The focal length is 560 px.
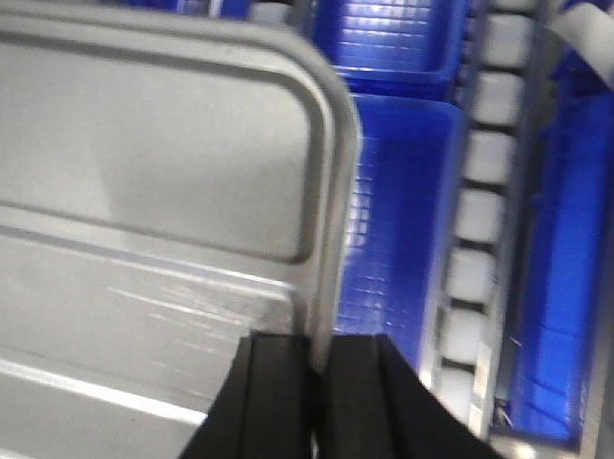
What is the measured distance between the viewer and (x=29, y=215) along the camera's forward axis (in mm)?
145

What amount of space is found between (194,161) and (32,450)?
0.303 ft

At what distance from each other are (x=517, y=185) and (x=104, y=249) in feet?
0.876

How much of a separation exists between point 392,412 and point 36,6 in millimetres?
118

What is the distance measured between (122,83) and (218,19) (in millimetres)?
29

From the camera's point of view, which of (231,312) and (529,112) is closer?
(231,312)

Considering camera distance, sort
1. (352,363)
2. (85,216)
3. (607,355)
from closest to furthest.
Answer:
(352,363) < (85,216) < (607,355)

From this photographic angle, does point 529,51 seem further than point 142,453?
Yes

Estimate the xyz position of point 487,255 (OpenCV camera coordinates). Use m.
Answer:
(0.108, 0.015, 0.339)

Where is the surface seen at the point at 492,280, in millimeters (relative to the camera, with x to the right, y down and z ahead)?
(110, 30, 338)

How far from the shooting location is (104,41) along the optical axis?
0.129 meters

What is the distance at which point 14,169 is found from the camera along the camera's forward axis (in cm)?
14.5

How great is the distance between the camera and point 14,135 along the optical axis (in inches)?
5.61

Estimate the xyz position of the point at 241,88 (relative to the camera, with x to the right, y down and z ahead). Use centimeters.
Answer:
(-1.4, -3.1, 12.5)

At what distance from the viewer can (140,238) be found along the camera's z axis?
0.449 ft

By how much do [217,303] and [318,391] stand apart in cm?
4.0

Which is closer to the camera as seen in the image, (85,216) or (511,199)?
(85,216)

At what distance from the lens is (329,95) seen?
120mm

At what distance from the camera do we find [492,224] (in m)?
0.341

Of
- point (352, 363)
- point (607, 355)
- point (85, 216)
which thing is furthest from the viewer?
point (607, 355)

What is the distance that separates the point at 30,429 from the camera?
153 millimetres

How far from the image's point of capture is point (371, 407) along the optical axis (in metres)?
0.089
